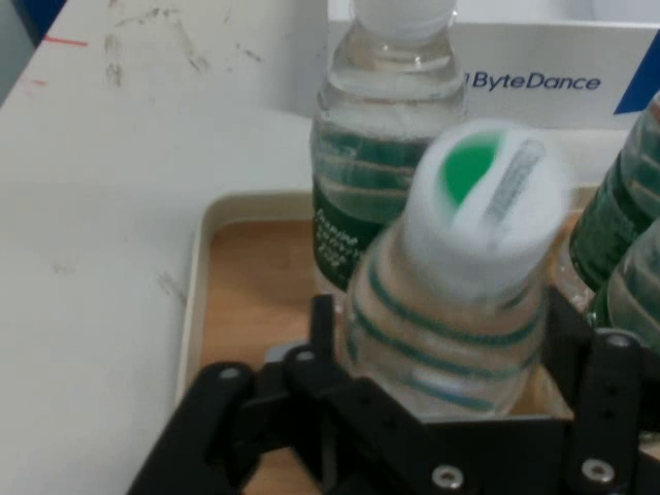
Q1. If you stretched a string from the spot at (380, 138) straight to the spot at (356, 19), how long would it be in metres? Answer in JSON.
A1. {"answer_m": 0.040}

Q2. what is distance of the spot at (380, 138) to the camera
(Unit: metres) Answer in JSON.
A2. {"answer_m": 0.217}

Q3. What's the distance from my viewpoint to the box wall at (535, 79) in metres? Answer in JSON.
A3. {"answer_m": 0.371}

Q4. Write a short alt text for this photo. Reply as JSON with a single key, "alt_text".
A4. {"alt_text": "A robot gripper around a plastic bottle above a tray, with more bottles nearby and a box behind."}

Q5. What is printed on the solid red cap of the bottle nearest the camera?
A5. The cap isn't red; it is white, with a green patch and a grey mark on top.

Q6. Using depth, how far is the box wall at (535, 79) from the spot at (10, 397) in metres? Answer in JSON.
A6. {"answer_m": 0.332}

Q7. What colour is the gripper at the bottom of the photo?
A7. The gripper is black.

